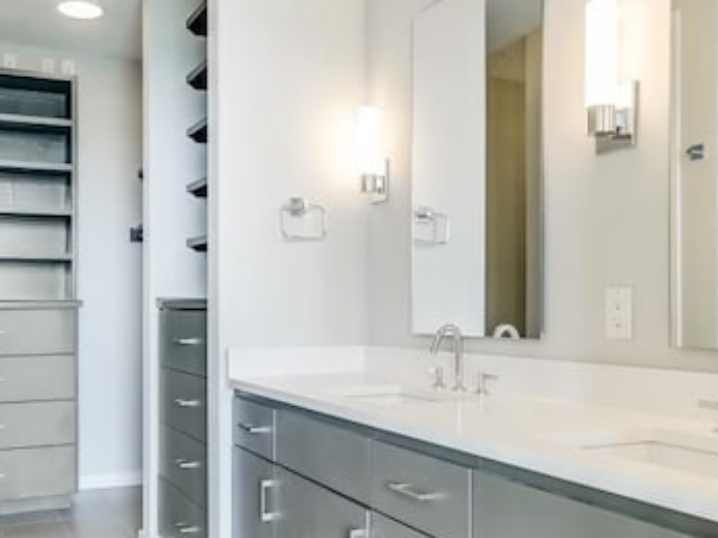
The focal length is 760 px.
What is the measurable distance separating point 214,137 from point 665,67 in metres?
1.40

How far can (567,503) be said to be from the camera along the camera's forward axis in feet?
3.99

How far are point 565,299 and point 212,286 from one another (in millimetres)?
1169

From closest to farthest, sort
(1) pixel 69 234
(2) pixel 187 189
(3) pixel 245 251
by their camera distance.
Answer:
(3) pixel 245 251, (2) pixel 187 189, (1) pixel 69 234

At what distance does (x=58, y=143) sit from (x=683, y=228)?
3.90 m

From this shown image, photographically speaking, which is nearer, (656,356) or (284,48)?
(656,356)

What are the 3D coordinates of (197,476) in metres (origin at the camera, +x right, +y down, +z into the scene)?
(-0.62, 0.80, 2.82)

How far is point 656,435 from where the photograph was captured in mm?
1611

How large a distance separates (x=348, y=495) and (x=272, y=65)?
1523 millimetres

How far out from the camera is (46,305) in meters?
3.85

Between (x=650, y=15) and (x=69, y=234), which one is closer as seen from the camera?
(x=650, y=15)

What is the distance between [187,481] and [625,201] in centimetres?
196

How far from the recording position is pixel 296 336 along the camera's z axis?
8.71ft

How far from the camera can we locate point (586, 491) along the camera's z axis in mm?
1196

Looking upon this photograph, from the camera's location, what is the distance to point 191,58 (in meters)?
3.58

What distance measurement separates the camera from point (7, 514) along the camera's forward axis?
387cm

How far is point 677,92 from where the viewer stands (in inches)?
68.1

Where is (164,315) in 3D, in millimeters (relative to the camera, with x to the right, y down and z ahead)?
(-853, 205, 3230)

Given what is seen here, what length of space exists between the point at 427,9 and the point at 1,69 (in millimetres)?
2812

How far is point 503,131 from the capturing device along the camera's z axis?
7.36ft

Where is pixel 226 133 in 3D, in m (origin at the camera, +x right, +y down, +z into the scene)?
(-0.45, -0.45, 2.53)

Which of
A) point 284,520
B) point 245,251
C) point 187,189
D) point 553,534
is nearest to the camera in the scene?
point 553,534

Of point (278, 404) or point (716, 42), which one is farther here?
point (278, 404)
